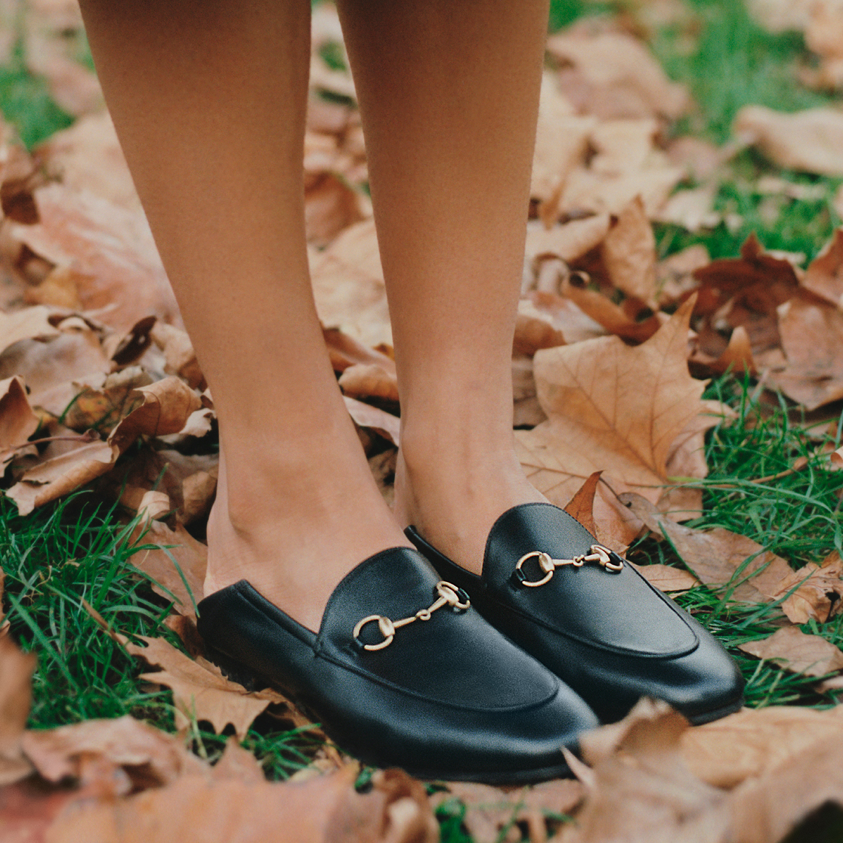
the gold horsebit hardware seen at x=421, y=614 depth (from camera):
70.4 centimetres
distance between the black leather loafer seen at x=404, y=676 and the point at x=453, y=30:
35.0 centimetres
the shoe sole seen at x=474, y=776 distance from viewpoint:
66.5 centimetres
